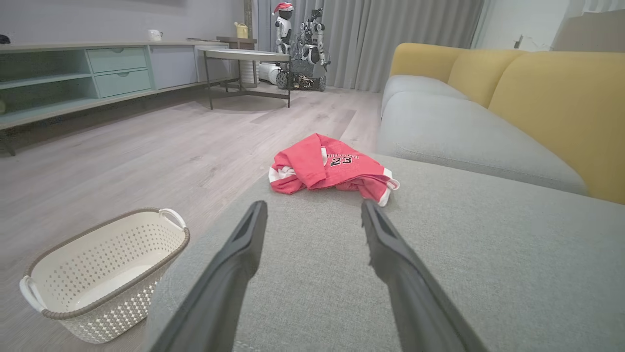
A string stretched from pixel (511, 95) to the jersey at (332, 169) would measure 1393 mm.
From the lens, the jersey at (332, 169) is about 390 mm away.
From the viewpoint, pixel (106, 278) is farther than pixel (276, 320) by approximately 397 mm.
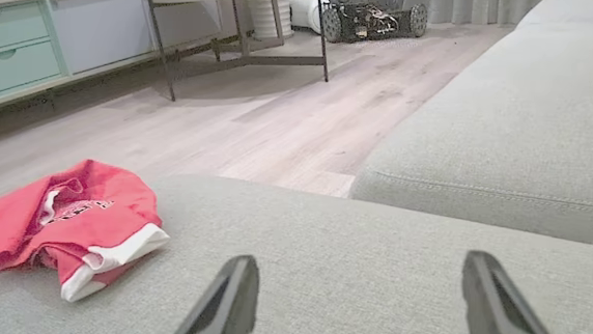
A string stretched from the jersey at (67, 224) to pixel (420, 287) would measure 307 mm.
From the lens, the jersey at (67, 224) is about 461 mm away.
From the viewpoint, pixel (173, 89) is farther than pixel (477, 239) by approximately 2052 mm.
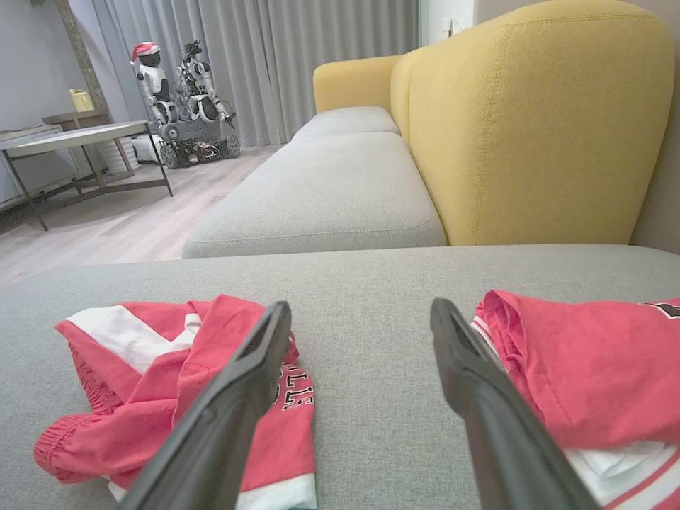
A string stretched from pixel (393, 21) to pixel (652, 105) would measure 3494 mm.
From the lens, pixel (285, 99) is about 3744 mm away.
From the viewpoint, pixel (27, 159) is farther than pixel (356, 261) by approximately 1809 mm.
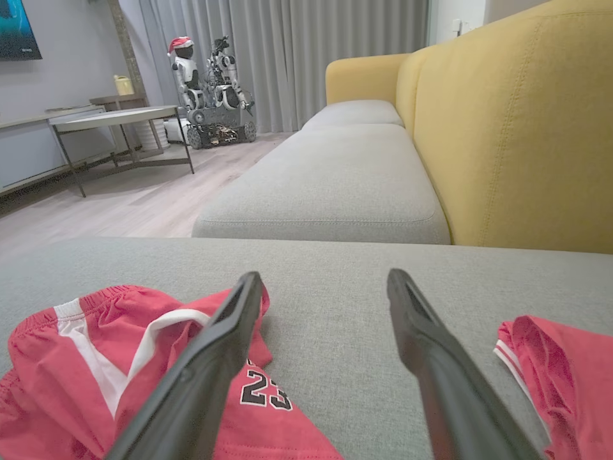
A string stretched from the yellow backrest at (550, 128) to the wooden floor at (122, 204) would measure 2101 mm.
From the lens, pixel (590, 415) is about 155 mm away.
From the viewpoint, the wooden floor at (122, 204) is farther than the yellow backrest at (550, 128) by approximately 1509 mm.
